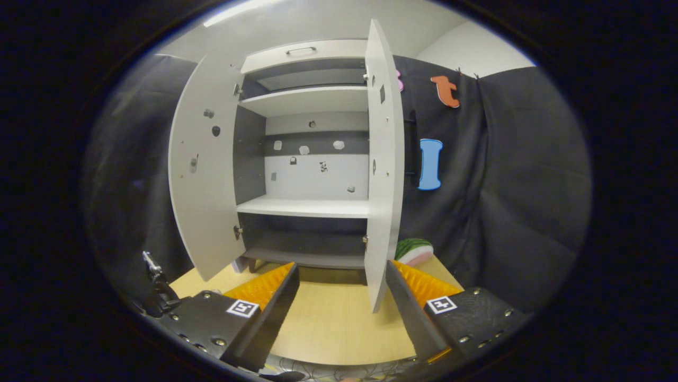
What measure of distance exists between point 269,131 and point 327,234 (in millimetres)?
640

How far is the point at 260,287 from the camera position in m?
0.096

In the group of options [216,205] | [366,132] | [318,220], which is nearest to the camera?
[216,205]

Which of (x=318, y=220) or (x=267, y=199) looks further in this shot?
(x=318, y=220)

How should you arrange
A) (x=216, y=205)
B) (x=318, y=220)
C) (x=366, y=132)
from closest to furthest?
1. (x=216, y=205)
2. (x=366, y=132)
3. (x=318, y=220)

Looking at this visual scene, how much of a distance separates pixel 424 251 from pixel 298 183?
0.683m

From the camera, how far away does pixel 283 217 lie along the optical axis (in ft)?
2.758

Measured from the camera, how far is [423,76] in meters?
0.670

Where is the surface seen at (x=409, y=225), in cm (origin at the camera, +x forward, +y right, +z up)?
(88.6, 39.1, -19.6)

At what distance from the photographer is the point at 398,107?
0.208 meters

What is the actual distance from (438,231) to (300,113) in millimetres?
1042

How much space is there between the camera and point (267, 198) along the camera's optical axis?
68.0 centimetres

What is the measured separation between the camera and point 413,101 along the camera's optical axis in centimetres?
71.2

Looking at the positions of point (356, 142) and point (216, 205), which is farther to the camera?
point (356, 142)

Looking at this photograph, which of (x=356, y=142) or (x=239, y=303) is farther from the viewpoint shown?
(x=356, y=142)

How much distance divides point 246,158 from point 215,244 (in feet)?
1.213

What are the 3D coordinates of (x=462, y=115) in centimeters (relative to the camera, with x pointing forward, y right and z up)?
(70.8, 73.9, 54.3)

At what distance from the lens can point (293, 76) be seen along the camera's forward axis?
519 mm

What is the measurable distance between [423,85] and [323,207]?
0.930m

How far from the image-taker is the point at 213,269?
0.362m

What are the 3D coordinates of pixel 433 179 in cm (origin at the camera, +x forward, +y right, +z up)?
(81.2, 50.6, 9.5)

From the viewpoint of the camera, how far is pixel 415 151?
778mm

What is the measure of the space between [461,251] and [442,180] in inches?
25.34
